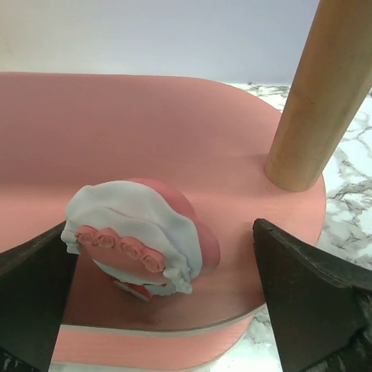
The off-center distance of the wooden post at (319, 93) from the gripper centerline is 2.5 inches to the right.
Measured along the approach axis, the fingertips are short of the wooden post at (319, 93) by 1.1 inches.
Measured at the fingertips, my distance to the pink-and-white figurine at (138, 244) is 2.2 inches.
